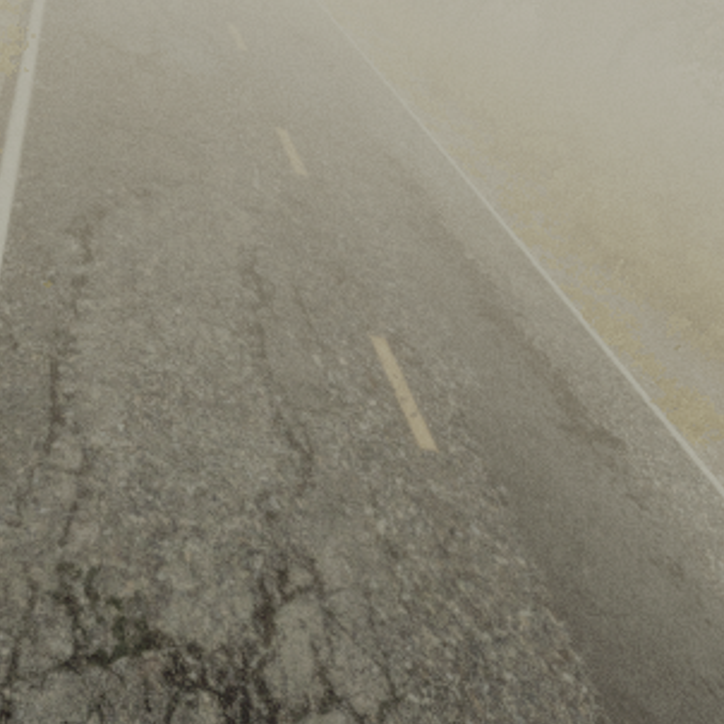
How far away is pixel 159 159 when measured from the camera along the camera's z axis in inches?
343

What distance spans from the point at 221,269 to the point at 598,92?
68.5ft

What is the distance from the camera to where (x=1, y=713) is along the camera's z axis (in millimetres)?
3374

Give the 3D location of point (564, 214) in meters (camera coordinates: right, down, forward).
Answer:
(3.37, -2.58, 14.36)

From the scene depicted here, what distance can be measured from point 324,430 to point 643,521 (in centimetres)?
301

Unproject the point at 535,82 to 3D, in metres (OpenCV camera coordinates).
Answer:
(4.39, -7.46, 21.74)

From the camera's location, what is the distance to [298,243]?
8474 mm

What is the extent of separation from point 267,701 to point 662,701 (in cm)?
284

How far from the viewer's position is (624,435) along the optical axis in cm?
842

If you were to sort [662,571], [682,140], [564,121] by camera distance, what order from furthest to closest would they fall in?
[682,140], [564,121], [662,571]

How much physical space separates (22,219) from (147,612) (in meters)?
4.18

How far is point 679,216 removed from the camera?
16498 millimetres

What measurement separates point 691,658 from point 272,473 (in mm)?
3248

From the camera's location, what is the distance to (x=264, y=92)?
12.3 metres

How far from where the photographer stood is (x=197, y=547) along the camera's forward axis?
4.63 metres

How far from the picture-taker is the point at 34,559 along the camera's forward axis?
4.06 m

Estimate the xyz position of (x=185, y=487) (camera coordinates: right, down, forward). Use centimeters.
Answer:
(-119, 84, 496)

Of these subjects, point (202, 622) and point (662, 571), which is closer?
point (202, 622)

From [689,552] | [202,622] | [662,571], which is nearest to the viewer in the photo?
[202,622]

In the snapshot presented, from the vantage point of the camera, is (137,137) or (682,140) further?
(682,140)

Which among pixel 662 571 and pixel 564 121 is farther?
pixel 564 121

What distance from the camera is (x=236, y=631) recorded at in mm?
4302

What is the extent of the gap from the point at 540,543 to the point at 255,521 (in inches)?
93.7
